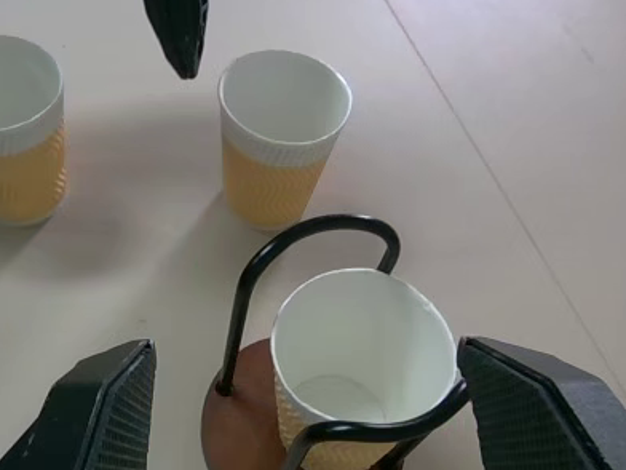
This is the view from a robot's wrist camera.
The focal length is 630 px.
the point at (74, 464) camera depth - 63 mm
camera range gap the point at (554, 165) over the point at (206, 354) - 141 mm
more remote of the point at (243, 386) and the point at (602, 155) - The point at (602, 155)
depth reading for the point at (598, 320) - 403 mm
the point at (532, 26) camera range - 580 mm
